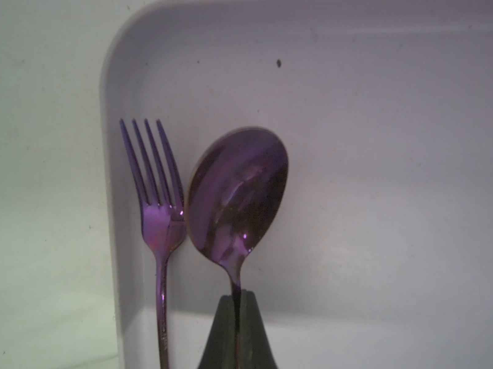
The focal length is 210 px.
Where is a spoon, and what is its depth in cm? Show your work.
Location: (238, 181)
Endpoints: (185, 214), (260, 238)
Span in pixels = sqrt((260 - 185)^2 + (238 - 214)^2) = 79 px
Real span: about 3.3 cm
Distance = focal length * real span / span in pixels = 210 * 3.3 / 79 = 8.8 cm
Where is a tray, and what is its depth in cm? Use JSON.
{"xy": [377, 272], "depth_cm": 9.4}
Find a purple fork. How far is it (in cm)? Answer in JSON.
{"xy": [162, 212], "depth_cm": 9.2}
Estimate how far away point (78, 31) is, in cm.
9.1
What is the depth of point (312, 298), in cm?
9.9
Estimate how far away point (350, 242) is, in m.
0.093
